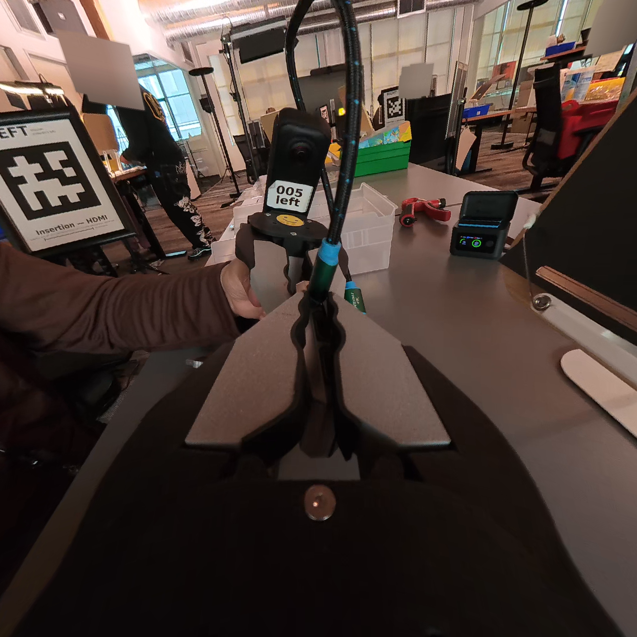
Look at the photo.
[request] What's farther from the viewpoint: the standing person located at (162,155) or the marker sign located at (51,182)?
[reply] The standing person.
[request] How far from the camera would you say the black charging case located at (482,224) is? I need it in mm.
[reply] 416 mm.
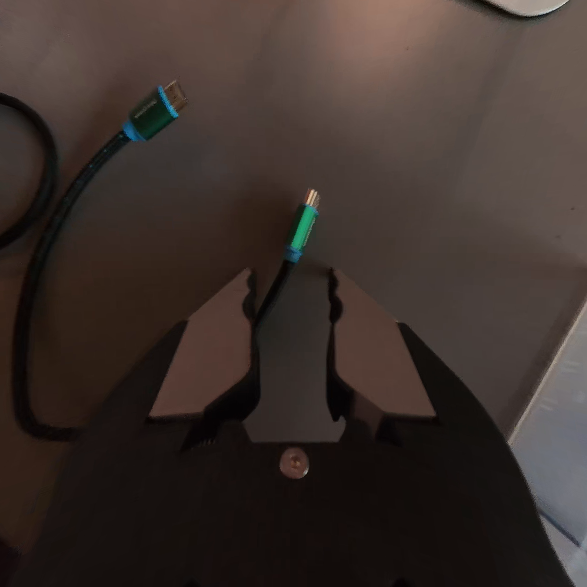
[request] What's farther from the viewpoint: the HDMI plug located at (304,227) or the surface at (314,90)?
[reply] The surface at (314,90).
[request] How far from the camera would you say the surface at (101,352) is? I need it in mm.
[reply] 161 mm.
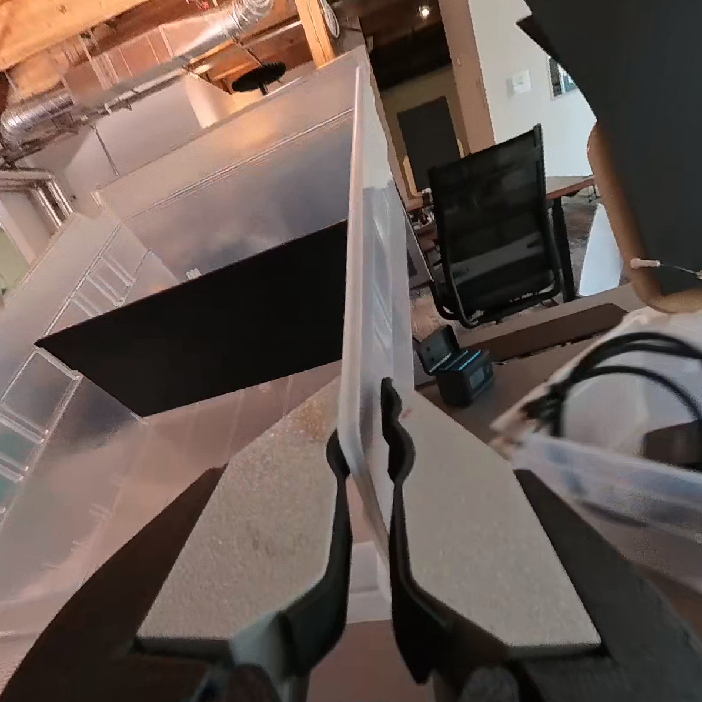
[request] What's farther from the viewpoint: the black chair located at (498,230) or the black sheet located at (199,328)?
[reply] The black chair.
[request] How far from the camera would you say the surface at (60,615) is? I need it in mm.
[reply] 65 mm.
